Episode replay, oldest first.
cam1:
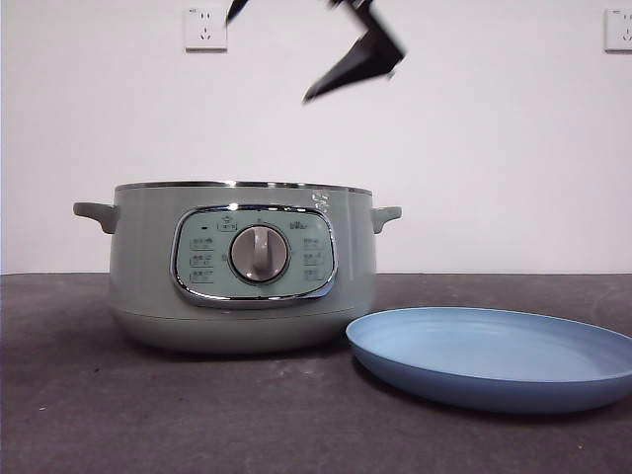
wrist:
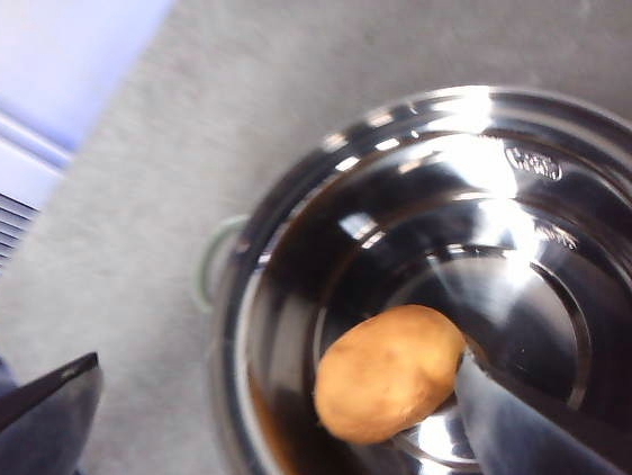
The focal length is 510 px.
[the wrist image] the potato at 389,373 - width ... 2.3 in.
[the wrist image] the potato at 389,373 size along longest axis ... 3.5 in.
